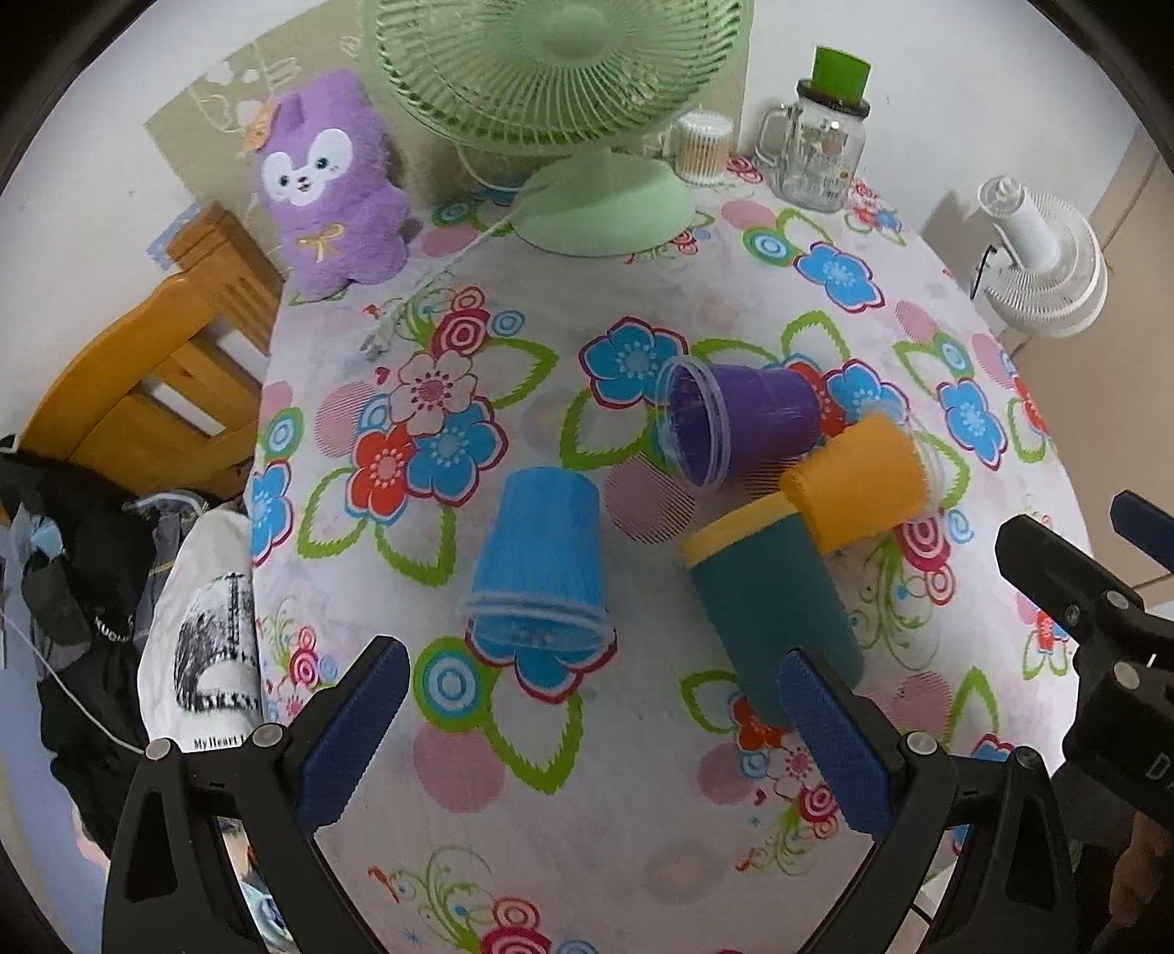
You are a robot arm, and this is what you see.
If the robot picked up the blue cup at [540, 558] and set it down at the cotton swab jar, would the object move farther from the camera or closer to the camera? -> farther
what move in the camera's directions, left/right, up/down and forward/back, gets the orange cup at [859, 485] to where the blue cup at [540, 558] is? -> left 6.4 in; down 1.4 in; back 0.1 in
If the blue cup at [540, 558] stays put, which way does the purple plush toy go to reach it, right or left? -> right
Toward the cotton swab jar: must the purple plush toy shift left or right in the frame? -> right
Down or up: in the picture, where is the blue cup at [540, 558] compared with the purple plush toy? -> down
